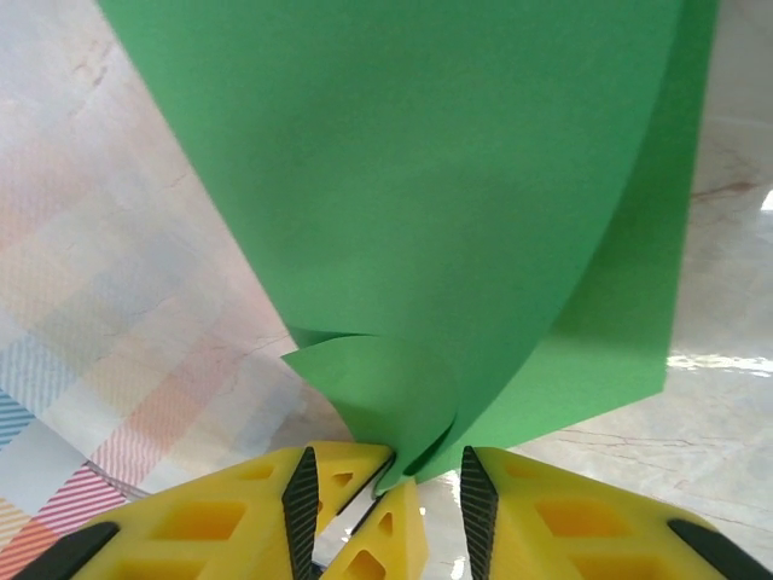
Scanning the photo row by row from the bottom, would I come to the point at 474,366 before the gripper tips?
No.
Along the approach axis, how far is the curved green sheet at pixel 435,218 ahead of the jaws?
Estimated 21 millimeters.
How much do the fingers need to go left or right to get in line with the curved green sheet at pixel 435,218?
9 millimeters to the right, roughly.
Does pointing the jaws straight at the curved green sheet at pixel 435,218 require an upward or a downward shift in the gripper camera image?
Shift up, then it points at the curved green sheet at pixel 435,218.
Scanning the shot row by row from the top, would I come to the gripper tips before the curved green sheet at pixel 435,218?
No.
